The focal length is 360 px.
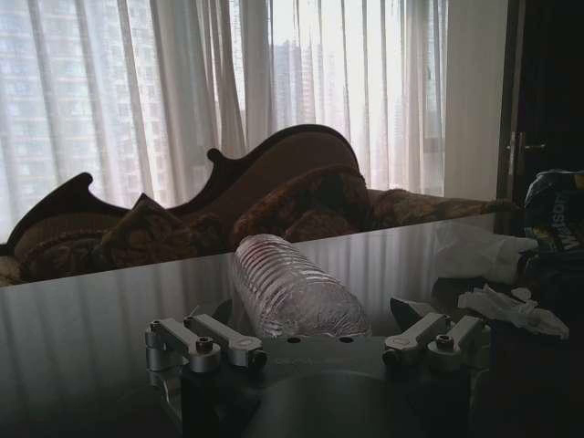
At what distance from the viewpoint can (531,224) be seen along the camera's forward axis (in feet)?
1.348

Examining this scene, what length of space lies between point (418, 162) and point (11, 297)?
3014mm

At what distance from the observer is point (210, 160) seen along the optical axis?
1.685 metres

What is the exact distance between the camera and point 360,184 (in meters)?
1.710

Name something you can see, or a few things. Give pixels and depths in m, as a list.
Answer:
- wad (478, 251): 0.356 m

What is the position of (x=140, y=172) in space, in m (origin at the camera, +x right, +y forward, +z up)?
(-0.901, 2.105, 0.292)

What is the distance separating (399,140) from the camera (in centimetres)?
288.0

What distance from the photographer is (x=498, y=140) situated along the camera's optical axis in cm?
204.4

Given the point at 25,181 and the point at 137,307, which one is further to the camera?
the point at 25,181

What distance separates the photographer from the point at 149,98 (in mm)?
2067

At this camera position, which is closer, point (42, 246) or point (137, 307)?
point (137, 307)

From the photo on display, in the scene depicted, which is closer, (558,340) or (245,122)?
(558,340)

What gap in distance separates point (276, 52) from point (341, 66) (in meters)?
0.499

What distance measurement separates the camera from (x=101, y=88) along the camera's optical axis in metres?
1.965

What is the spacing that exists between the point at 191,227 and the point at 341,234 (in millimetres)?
613

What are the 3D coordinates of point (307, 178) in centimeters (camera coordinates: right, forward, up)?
(6.6, 162.3, 19.5)

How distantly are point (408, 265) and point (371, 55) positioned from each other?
8.618 feet

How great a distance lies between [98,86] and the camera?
1955 millimetres
